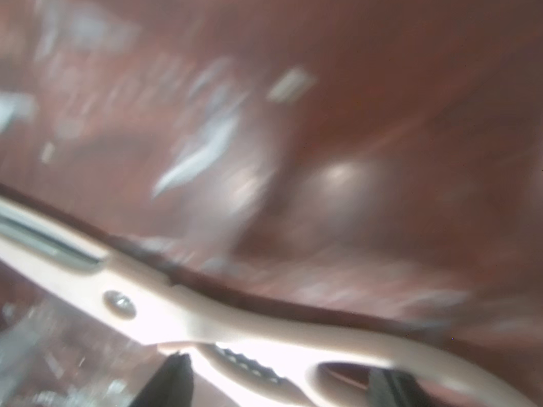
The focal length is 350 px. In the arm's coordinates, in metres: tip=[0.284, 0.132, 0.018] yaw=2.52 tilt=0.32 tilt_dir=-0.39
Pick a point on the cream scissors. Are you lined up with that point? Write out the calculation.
Cream scissors: pixel (292, 398)
Going straight down, the gripper lands at: (286, 355)
Offset right in the image ~ 0.002 m
Offset up in the image ~ -0.025 m
Image right, in the arm's axes = (cos(yaw), sin(yaw)) = (cos(2.52), sin(2.52)) = (-0.813, 0.582)
Image up, in the arm's axes = (-sin(yaw), cos(yaw)) = (-0.582, -0.813)
Move = offset right * image right + offset up * image up = 0.002 * (-0.813, 0.582) + (-0.025) * (-0.582, -0.813) = (0.013, 0.021) m
Goal = tip + move = (0.284, 0.132) + (0.013, 0.021) = (0.297, 0.153) m
Length of the move = sqrt(0.013**2 + 0.021**2) = 0.025 m
Lined up (within 0.02 m)? 0.025 >= 0.02, so no
